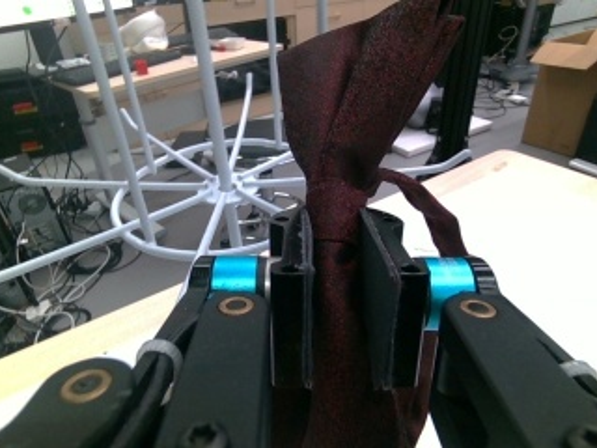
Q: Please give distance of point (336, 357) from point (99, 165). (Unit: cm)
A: 180
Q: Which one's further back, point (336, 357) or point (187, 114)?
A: point (187, 114)
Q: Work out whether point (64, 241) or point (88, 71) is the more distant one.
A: point (64, 241)
